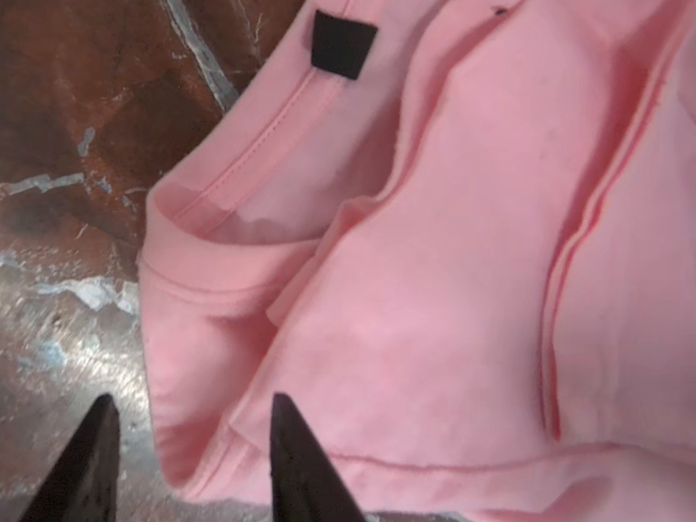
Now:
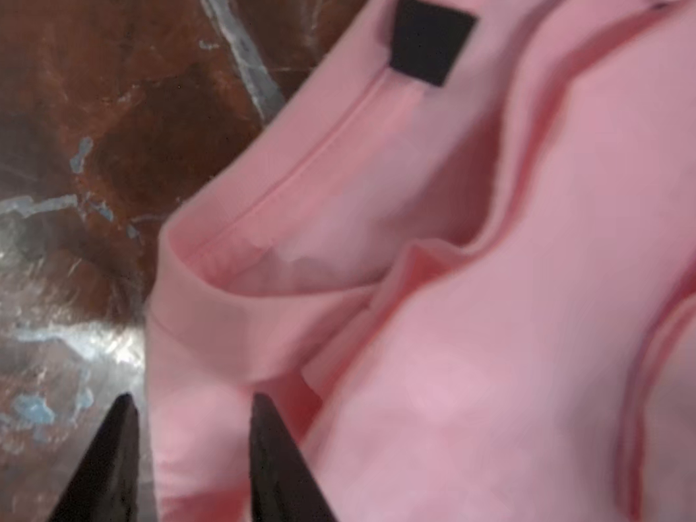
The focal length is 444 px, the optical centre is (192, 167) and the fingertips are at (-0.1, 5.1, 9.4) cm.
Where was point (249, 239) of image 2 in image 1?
[217, 204]
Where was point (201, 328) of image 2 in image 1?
[183, 272]
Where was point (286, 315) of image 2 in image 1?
[250, 262]
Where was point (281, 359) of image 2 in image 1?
[249, 300]
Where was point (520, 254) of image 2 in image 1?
[422, 200]
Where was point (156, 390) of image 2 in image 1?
[148, 328]
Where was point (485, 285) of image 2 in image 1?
[397, 226]
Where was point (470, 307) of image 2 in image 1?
[389, 246]
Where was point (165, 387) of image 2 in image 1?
[157, 325]
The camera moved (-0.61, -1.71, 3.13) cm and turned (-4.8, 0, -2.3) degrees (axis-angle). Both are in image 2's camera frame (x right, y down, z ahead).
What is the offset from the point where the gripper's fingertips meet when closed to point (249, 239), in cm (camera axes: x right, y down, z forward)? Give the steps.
Same point in image 1: (217, 204)
Lens distortion: small
With the camera's turn undone = (217, 204) rotated by (4.8, 0, 2.3) degrees = (216, 168)
Shift in y = 168 - 239 = -71 px
Pixels from centre = 168 - 167 = 1 px
Depth = (focal length × move down - pixels from centre × move ahead) / shift = (444 × (-1.71) - 1 × 3.13) / (-71) = (-759.24 - 3.13) / (-71) = -762.37 / (-71) = 10.7 cm
Right of the camera = (x - centre x) × depth / focal length = (249 - 192) × 10.7 / 444 = 1.4 cm
Down from the camera = (y - centre y) × depth / focal length = (239 - 167) × 10.7 / 444 = 1.7 cm
Offset = (right, down, depth) - fingertips = (1.4, 1.7, 10.7) - (-0.1, 5.1, 9.4) = (1.5, -3.4, 1.3) cm
Between the fingers? no
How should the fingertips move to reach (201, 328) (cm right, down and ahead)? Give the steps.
Same point in image 1: (183, 272)
Lens distortion: small
With the camera's turn undone = (183, 272) rotated by (4.8, 0, 2.3) degrees = (180, 233)
Shift in y = 233 - 328 = -95 px
Pixels from centre = 233 - 167 = 66 px
Depth = (focal length × move down - pixels from centre × move ahead) / shift = (444 × (-1.71) - 66 × 3.13) / (-95) = (-759.24 - 206.58) / (-95) = -965.82 / (-95) = 10.2 cm
Right of the camera ≈ 0.2 cm
Down from the camera ≈ 3.5 cm
Offset = (right, down, depth) - fingertips = (0.2, 3.5, 10.2) - (-0.1, 5.1, 9.4) = (0.3, -1.6, 0.8) cm
Between the fingers? maybe
